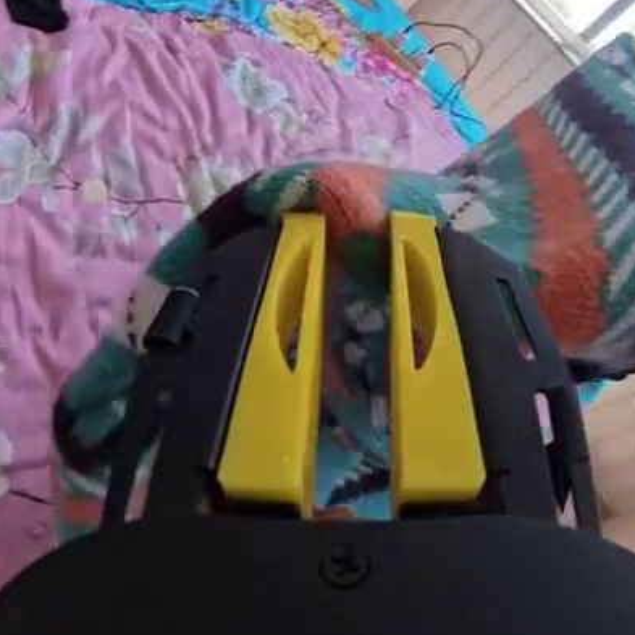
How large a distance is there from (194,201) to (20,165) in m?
0.24

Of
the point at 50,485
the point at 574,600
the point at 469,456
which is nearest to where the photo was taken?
the point at 574,600

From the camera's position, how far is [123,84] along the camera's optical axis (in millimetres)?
586

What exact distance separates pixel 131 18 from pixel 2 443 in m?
0.71

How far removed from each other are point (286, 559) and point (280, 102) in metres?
0.86

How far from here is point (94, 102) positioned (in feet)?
1.80

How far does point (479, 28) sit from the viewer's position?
1.98 m

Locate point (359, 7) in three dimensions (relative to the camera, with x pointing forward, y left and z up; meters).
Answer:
(1.390, -0.137, 1.111)

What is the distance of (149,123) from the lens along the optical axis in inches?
23.60

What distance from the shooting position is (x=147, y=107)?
60.3 centimetres

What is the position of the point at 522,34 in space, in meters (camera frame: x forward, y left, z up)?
(1.823, -1.025, 1.376)

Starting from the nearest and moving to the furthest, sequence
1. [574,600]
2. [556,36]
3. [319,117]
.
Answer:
1. [574,600]
2. [319,117]
3. [556,36]

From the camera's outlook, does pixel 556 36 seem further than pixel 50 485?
Yes

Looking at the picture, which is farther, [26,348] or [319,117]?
[319,117]

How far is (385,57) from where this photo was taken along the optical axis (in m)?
1.29

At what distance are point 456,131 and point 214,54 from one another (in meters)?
0.85

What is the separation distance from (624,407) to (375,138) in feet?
5.90

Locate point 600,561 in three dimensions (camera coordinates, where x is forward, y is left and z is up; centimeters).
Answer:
(5.1, -3.6, -3.5)

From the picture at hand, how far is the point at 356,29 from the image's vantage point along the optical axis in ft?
4.17

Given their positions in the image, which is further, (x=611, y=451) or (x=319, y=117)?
(x=611, y=451)

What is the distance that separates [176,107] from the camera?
2.082ft

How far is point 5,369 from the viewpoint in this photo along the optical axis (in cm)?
37.6

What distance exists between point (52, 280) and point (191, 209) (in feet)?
0.72
